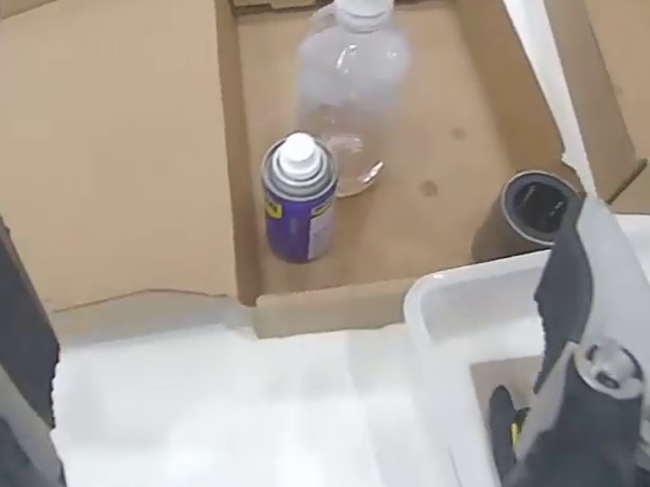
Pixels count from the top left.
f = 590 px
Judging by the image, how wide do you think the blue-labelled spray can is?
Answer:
41 millimeters or so.
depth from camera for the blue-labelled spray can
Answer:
Approximately 338 millimeters.
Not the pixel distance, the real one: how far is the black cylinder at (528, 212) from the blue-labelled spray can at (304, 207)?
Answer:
About 137 millimeters, straight-line.
